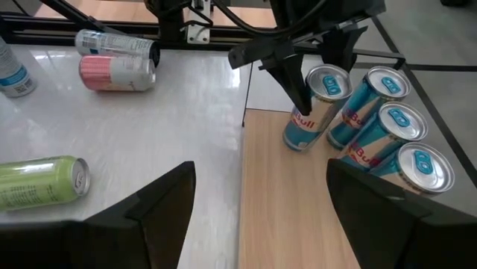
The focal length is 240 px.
[request] Determine the axial distance between the fingertips and the can near x=45, y=181. In mm, please.
[reply] Looks like 169 mm.
[request] From fingertips to the silvery canned beverage near x=326, y=81, what's the distance? In mm, please.
[reply] Approximately 210 mm.
[request] Wrist camera view: which way, up or down, to aim the gripper at the can near x=45, y=181?
[reply] Move the hand down.
[request] Please report the left/right offset of the can near x=45, y=181 from the gripper. In mm, please.
[reply] Something like 257 mm left.
